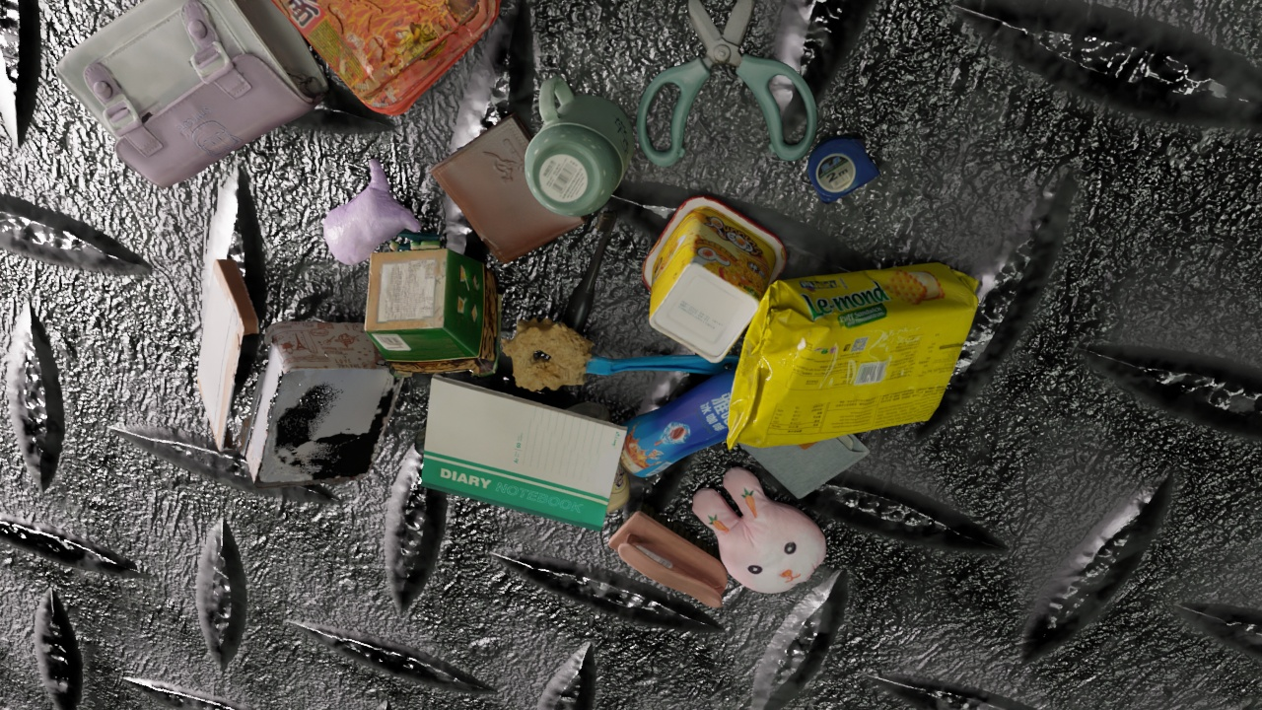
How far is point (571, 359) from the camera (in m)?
0.902
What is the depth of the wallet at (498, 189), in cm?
86.8
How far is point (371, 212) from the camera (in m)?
0.885
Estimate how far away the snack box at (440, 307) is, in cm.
87.5
